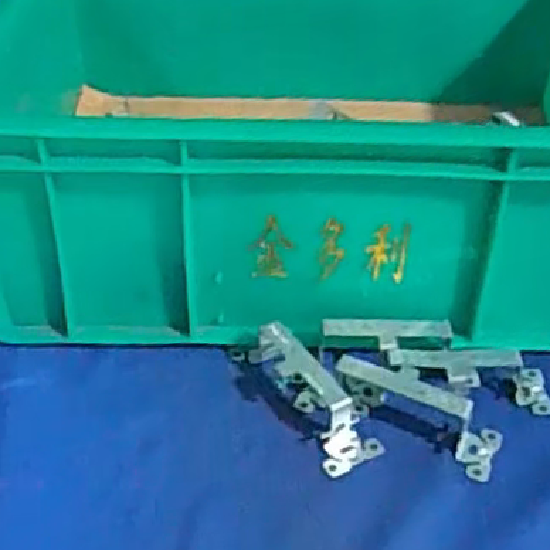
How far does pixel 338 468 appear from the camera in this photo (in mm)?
454

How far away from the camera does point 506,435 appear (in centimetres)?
47.7

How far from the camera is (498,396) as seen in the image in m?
0.49

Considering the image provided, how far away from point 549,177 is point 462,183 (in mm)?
42

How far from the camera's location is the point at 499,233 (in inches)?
18.63

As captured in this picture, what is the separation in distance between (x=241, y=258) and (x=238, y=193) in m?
0.04

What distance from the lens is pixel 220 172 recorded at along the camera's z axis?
1.461 ft

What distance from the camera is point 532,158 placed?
43.7cm

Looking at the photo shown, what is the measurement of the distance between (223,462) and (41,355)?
12.4cm

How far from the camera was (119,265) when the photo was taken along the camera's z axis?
19.43 inches

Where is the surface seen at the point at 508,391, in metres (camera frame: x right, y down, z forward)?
(0.127, 0.063, 0.494)

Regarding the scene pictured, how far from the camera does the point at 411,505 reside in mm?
441

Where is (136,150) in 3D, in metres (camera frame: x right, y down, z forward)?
(-0.066, -0.059, 0.436)

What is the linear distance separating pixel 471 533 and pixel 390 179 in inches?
6.85

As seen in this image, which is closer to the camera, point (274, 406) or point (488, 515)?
point (488, 515)

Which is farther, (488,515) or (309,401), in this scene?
(309,401)

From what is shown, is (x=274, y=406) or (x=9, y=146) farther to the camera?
(x=274, y=406)

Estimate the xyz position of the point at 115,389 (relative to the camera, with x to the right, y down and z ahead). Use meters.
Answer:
(-0.086, 0.061, 0.492)

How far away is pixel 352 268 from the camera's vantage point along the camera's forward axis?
49.3cm

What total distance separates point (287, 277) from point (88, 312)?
0.11 m

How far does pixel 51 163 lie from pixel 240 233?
0.334 ft
